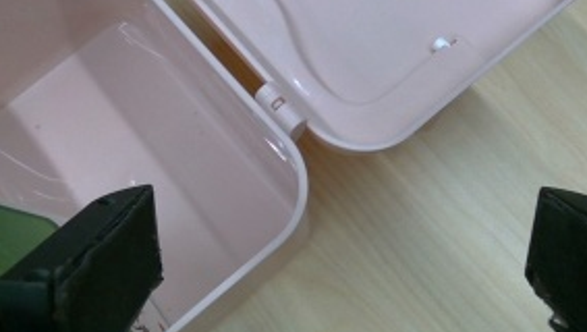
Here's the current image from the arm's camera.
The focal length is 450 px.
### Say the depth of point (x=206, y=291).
Roughly 27.1 centimetres from the viewpoint.

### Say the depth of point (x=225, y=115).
Roughly 29.4 centimetres from the viewpoint.

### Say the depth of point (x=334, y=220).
Roughly 27.7 centimetres from the viewpoint.

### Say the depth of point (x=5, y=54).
Roughly 28.3 centimetres from the viewpoint.

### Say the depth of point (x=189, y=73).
Roughly 30.3 centimetres from the viewpoint.

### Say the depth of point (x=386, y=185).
Roughly 27.9 centimetres from the viewpoint.

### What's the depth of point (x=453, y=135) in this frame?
Roughly 28.4 centimetres from the viewpoint.

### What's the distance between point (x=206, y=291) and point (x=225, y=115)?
Close to 11.1 centimetres.

